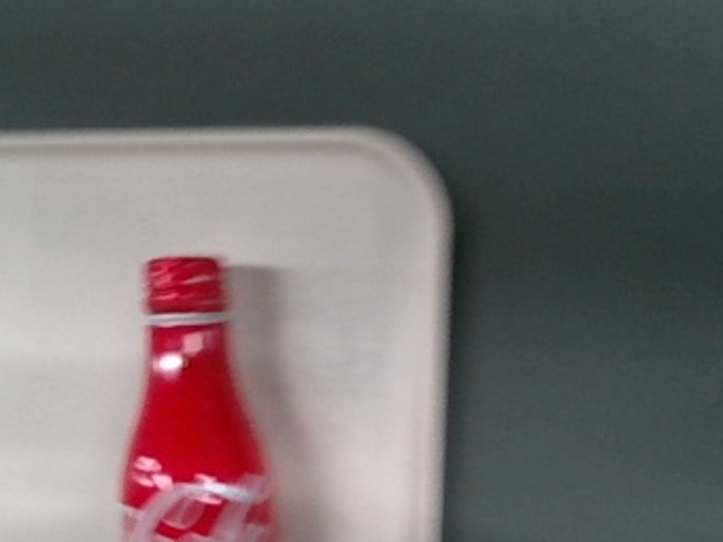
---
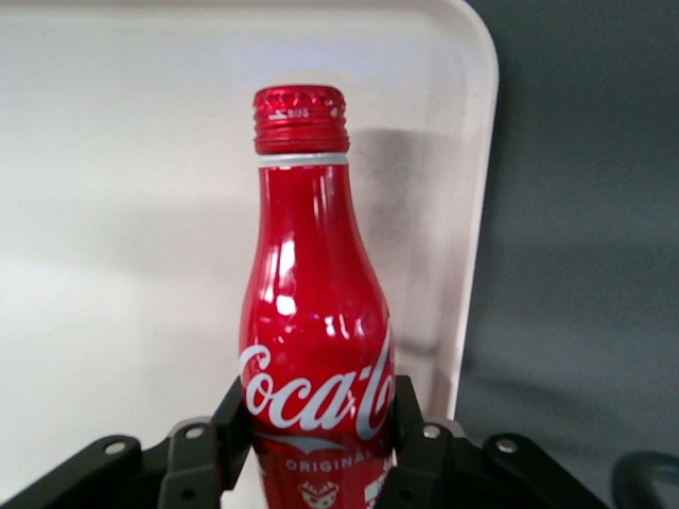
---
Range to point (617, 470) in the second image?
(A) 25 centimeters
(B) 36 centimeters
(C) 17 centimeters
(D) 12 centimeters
(C)

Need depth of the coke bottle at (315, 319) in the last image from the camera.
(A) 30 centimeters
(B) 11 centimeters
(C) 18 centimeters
(B)

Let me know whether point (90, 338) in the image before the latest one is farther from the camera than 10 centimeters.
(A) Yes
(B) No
(A)

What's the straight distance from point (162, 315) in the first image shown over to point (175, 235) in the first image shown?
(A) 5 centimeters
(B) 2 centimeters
(A)

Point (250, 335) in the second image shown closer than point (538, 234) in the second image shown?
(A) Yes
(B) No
(A)

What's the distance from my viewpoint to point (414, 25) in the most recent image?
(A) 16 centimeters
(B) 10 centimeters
(A)

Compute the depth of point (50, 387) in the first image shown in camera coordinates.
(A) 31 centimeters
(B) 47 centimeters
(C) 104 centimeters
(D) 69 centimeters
(A)

